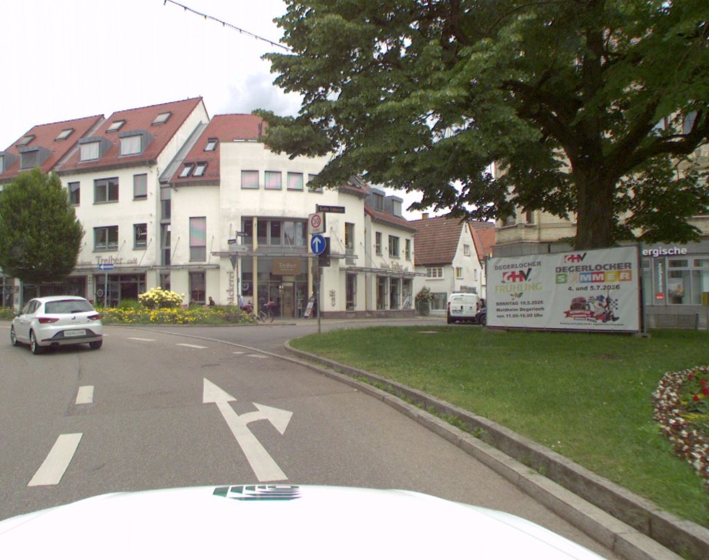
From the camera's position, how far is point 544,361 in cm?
911

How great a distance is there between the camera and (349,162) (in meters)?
9.44

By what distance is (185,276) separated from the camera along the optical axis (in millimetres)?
31446

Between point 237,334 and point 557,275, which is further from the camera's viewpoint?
point 237,334

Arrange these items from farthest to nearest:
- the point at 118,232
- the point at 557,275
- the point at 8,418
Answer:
the point at 118,232 > the point at 557,275 > the point at 8,418

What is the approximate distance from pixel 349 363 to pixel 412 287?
36263mm

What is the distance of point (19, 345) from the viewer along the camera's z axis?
1356cm

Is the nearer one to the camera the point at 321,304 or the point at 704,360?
the point at 704,360

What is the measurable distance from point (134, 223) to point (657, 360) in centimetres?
3021

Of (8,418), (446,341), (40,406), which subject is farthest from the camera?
(446,341)

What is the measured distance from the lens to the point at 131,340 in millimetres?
15736

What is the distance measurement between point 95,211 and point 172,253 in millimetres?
6729

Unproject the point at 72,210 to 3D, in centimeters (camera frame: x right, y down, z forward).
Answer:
(-1691, -417, 2890)

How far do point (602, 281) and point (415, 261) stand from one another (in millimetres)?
39878

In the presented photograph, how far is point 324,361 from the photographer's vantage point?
9852mm

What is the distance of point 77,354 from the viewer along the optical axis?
39.8ft

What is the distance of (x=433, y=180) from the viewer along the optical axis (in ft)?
46.7

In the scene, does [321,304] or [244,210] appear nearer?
[244,210]

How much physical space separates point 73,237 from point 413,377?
27.5m

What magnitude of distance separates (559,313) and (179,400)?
9.53 metres

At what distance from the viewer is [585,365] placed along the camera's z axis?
8.62 m

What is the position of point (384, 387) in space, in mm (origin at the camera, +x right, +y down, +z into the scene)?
(337, 1484, 7558)

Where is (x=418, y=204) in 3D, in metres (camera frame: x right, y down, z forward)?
(1.95, -2.51, 18.60)
